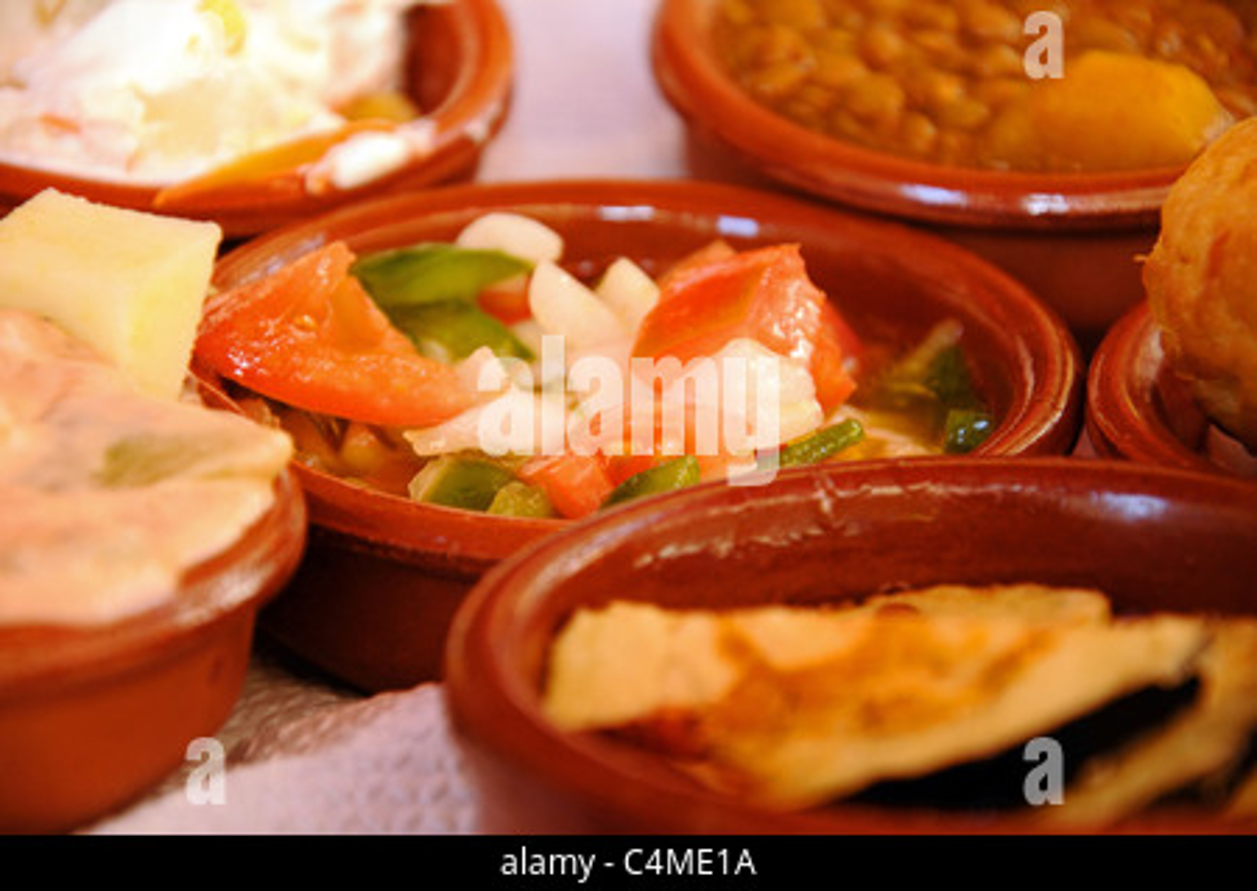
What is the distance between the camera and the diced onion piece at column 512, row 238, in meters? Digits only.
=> 0.392
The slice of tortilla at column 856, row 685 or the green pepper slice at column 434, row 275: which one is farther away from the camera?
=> green pepper slice
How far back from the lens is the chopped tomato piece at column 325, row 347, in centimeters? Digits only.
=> 35.2
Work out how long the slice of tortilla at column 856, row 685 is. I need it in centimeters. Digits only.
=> 6.6
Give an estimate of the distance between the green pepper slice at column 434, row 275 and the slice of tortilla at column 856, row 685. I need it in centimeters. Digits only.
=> 14.0
